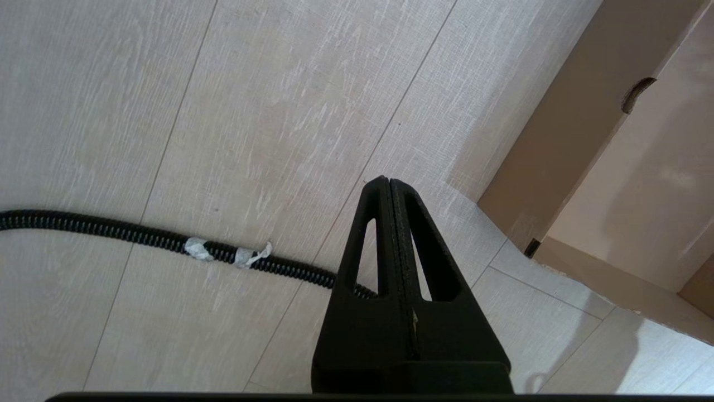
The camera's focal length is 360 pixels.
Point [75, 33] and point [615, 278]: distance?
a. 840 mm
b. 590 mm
b
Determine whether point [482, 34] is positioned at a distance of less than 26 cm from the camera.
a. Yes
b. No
b
